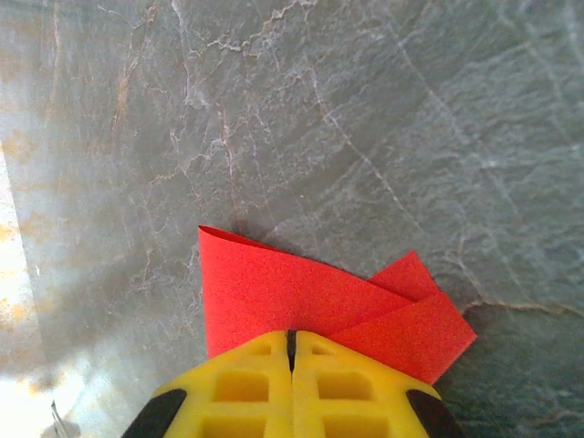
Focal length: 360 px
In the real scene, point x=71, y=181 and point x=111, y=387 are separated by 15.7 centimeters, point to point.
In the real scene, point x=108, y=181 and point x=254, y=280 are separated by 13.6 centimeters, point to point.
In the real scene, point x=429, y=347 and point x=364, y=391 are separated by 1.6 centimeters, point to point.
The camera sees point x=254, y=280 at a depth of 10.0 centimeters.
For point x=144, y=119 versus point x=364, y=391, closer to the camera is point x=364, y=391.
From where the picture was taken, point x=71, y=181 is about 25.5 centimeters away.
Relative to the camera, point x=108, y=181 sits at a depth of 19.4 centimeters.
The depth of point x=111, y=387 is 26.7 centimeters.
